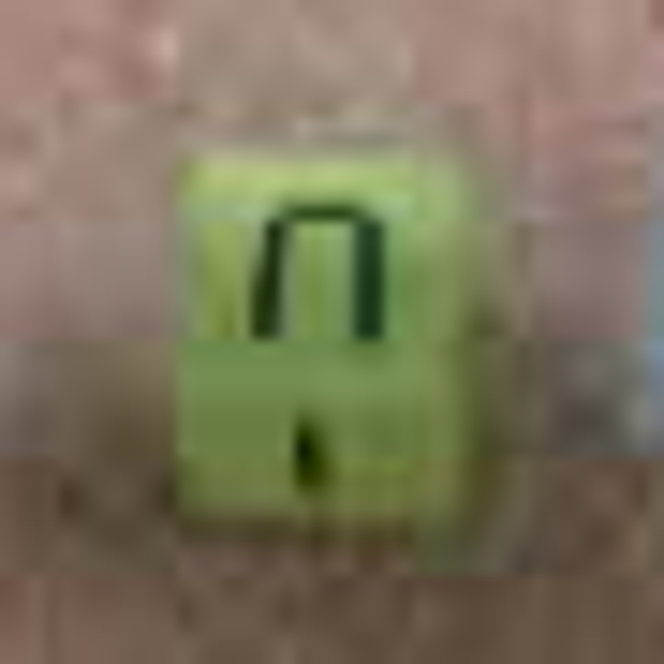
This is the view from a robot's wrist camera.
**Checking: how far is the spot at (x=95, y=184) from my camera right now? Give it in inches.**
9.3 inches or so.

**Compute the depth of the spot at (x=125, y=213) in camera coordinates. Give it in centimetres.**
The spot at (x=125, y=213) sits about 23.3 centimetres away.

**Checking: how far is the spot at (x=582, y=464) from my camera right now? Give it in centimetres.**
Depth: 20.7 centimetres.

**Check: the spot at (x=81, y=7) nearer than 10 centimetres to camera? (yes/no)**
no

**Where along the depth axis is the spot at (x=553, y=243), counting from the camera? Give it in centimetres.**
The camera is 22.6 centimetres from the spot at (x=553, y=243).

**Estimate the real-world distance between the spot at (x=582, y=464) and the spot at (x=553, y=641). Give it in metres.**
Straight line: 0.025 metres.

